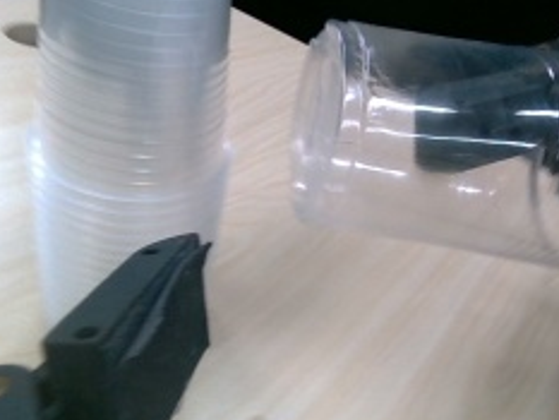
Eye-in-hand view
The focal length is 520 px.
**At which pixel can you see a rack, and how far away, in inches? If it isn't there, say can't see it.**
can't see it

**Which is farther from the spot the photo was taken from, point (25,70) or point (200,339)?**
Point (25,70).

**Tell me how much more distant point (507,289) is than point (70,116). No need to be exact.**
About 6 inches.

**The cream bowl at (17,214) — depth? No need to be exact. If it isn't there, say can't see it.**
can't see it

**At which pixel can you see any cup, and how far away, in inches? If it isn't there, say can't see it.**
(507,145), 5 inches

